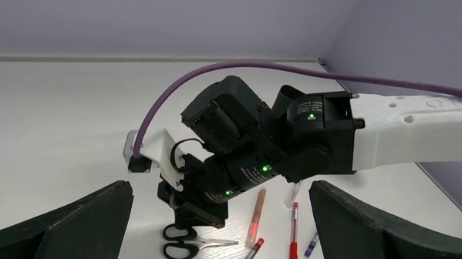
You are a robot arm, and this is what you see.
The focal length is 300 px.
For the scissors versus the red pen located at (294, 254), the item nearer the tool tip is the scissors.
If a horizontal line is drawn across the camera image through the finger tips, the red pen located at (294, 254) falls below it.
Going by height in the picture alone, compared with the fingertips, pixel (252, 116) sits higher.
